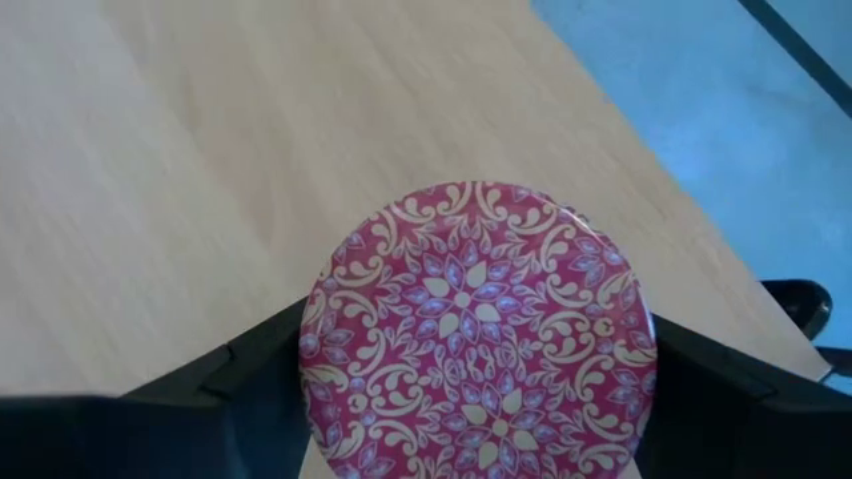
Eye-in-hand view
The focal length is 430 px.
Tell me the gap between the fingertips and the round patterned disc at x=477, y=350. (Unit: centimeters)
3.3 cm
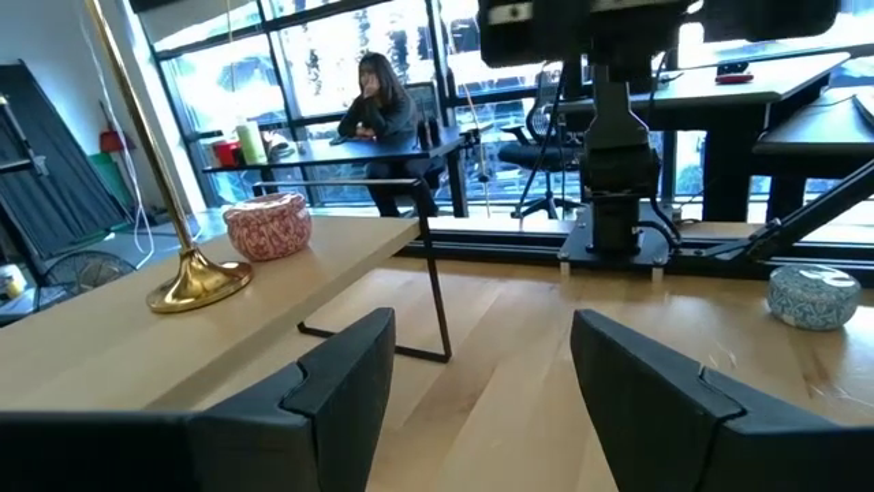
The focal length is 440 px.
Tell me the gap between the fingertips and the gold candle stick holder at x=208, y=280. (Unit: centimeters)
25.1 cm
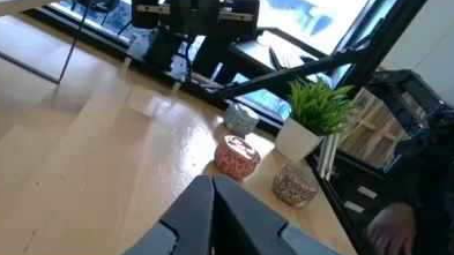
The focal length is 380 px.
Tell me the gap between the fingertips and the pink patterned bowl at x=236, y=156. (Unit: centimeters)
43.4 cm
